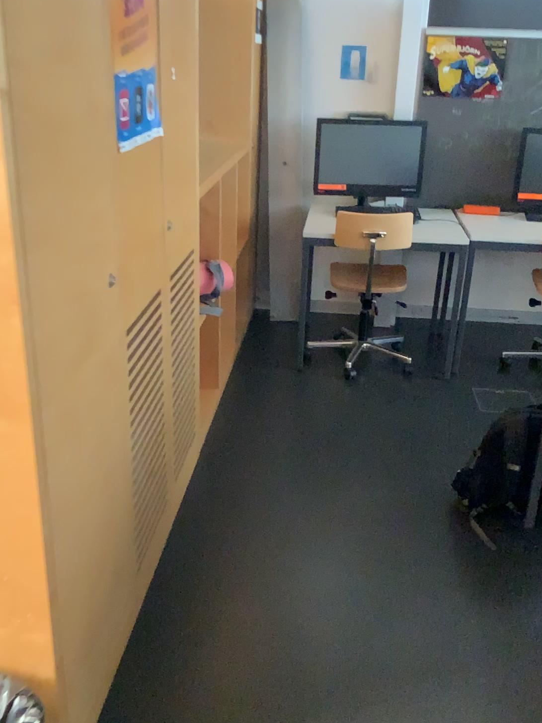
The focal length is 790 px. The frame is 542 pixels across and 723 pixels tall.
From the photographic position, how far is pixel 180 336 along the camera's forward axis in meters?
2.68

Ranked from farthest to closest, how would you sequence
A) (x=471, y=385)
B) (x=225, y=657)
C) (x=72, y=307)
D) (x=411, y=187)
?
(x=411, y=187) > (x=471, y=385) > (x=225, y=657) > (x=72, y=307)

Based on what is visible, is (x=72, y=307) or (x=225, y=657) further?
(x=225, y=657)

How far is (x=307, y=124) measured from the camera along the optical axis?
4.67m

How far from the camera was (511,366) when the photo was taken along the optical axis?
4.26m

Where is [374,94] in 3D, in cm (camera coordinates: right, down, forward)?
(58, -149, 451)

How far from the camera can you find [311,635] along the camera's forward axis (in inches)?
87.7

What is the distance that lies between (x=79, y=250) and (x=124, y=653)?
44.5 inches

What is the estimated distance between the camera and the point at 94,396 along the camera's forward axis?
69.7 inches

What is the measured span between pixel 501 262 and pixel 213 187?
2014 mm

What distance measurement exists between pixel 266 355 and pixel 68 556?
8.88 feet

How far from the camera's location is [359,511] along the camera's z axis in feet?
9.39

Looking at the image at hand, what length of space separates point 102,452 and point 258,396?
79.0 inches

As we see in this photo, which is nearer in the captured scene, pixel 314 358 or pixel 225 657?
pixel 225 657

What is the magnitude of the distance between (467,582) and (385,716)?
659mm

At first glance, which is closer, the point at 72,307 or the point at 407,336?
the point at 72,307

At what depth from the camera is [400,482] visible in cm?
308

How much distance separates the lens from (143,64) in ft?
6.74

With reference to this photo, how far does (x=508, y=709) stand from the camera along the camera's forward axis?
200 centimetres

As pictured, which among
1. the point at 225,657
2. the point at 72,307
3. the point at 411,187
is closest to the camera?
the point at 72,307

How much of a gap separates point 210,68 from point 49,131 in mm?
2943

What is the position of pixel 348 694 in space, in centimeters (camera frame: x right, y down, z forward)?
(20, 86, 202)

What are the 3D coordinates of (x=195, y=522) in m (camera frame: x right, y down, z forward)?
(-0.26, 0.56, 2.75)
